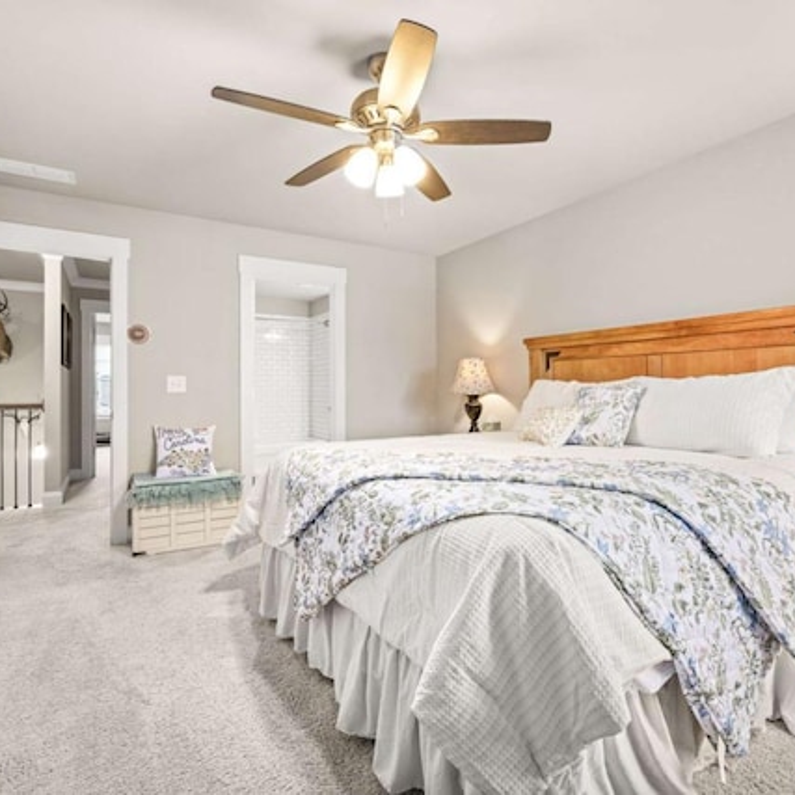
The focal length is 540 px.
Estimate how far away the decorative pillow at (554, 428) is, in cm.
291.6
